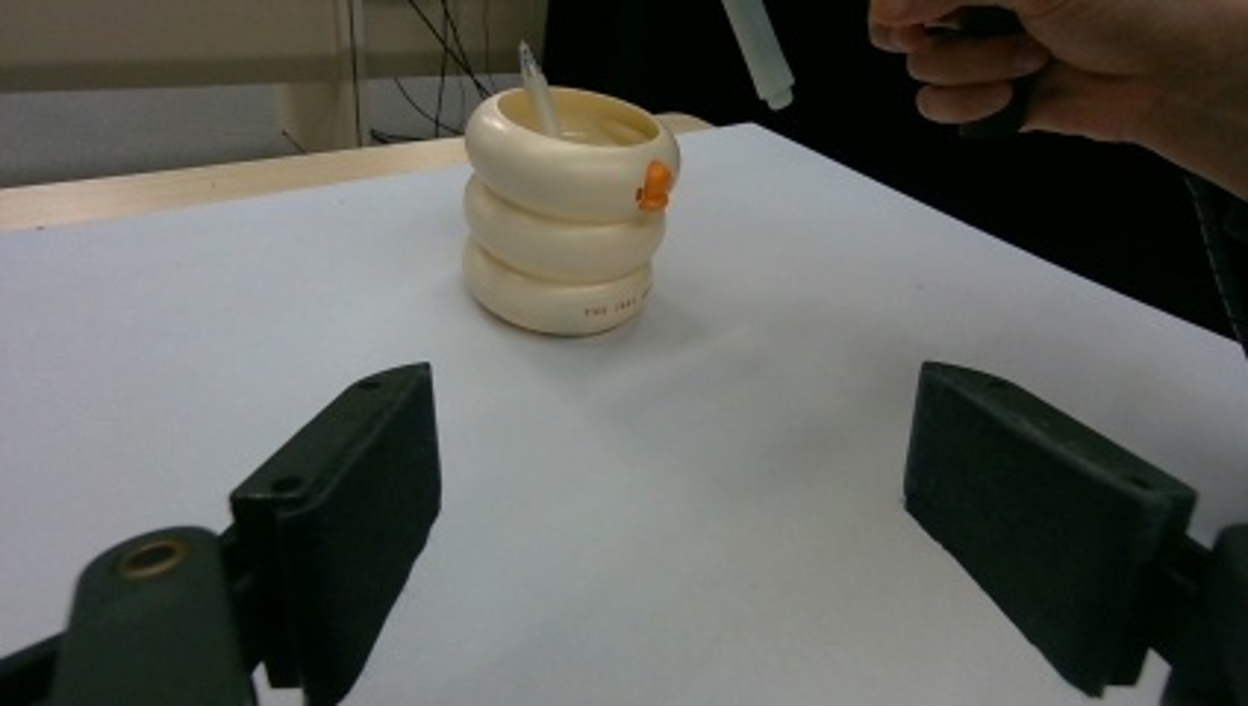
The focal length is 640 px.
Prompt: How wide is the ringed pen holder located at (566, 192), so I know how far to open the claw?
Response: Probably around 10 centimeters.

